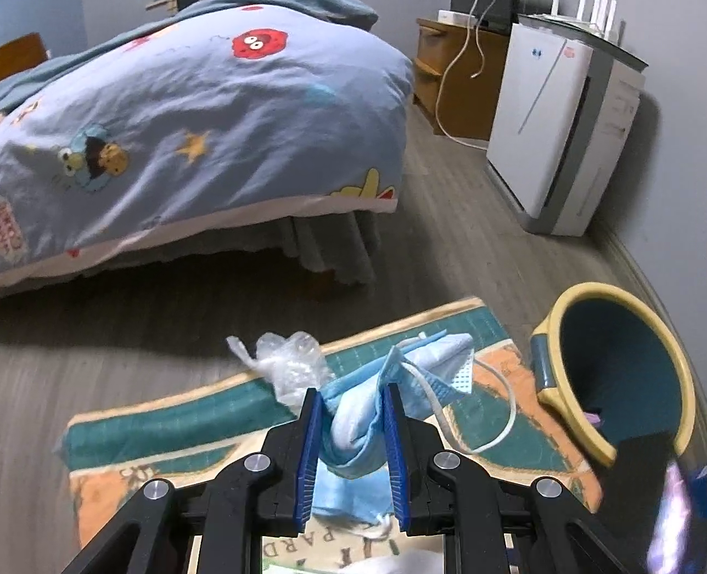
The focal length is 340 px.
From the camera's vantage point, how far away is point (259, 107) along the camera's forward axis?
361 mm

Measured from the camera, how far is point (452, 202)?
37.41 inches

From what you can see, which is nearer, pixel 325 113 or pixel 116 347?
pixel 325 113

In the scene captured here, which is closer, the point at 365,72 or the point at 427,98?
the point at 365,72

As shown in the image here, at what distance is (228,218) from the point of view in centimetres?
44.0

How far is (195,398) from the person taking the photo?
0.960 ft

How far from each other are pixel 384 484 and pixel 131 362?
587 mm

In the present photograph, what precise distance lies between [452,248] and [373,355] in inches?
21.76

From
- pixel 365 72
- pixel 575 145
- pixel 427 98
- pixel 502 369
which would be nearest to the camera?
pixel 502 369

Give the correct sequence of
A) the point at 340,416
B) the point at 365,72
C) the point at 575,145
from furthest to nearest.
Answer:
1. the point at 575,145
2. the point at 365,72
3. the point at 340,416

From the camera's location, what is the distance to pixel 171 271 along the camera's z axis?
74.3 cm

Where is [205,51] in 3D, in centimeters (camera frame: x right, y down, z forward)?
(-20.4, -33.3, 35.3)

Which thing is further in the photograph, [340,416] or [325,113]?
[325,113]

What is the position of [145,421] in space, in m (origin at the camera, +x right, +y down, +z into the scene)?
(-0.207, 0.128, 0.268)

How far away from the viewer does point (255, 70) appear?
0.35m

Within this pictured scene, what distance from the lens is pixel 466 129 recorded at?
1.27 metres

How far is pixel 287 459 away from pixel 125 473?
29.4 cm

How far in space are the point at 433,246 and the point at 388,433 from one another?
2.469 ft

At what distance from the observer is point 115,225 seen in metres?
0.44

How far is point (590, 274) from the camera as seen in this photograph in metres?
0.78

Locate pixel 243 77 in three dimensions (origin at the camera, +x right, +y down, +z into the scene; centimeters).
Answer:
(-13.8, -26.9, 35.3)

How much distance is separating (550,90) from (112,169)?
94.3 cm

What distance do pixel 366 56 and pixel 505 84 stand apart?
748 millimetres
